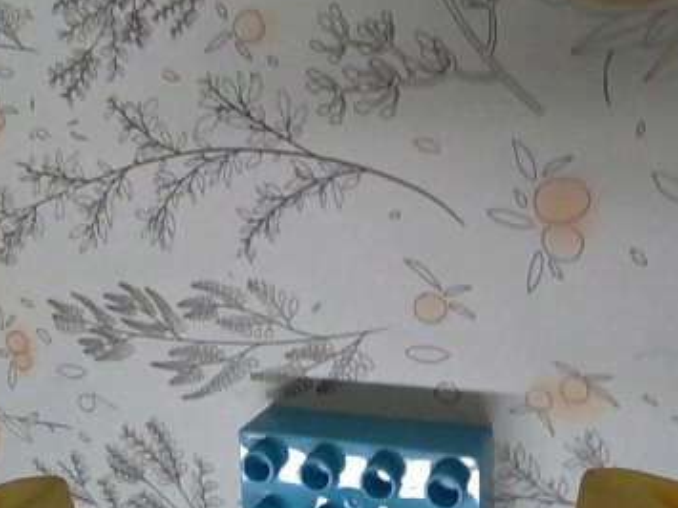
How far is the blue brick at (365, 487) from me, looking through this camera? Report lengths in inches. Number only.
7.2

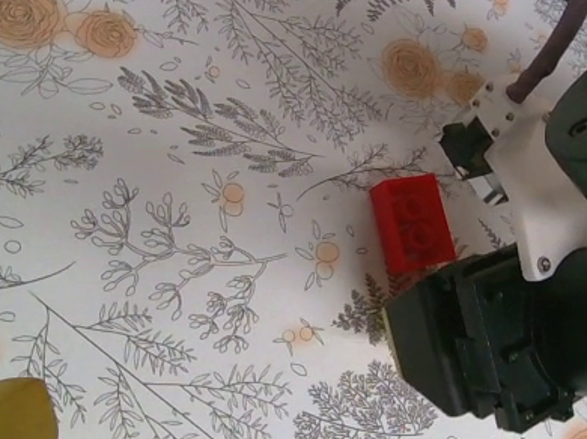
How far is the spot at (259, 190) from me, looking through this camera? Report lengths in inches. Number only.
12.1

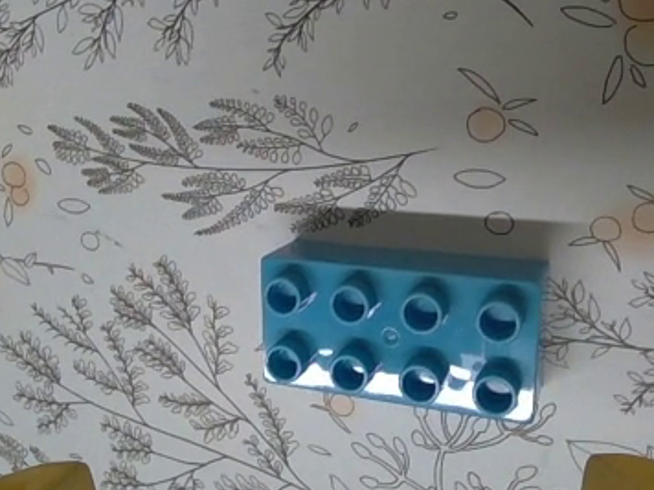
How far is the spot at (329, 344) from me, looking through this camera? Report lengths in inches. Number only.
6.5

